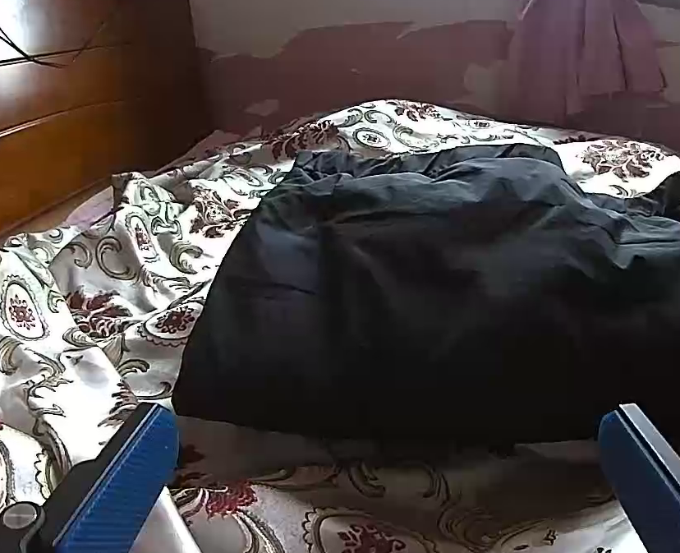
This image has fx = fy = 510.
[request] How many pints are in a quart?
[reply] There are two pints in a quart.
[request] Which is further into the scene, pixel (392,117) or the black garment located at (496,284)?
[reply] pixel (392,117)
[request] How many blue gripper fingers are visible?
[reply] There are two blue gripper fingers visible.
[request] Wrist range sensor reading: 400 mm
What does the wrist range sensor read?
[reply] The wrist range sensor reads 400 mm.
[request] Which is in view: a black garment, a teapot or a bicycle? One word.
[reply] Garment
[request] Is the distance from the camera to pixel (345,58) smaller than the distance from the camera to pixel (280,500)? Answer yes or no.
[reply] no
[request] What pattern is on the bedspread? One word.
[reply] Floral
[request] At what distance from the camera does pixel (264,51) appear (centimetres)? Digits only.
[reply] 148.4
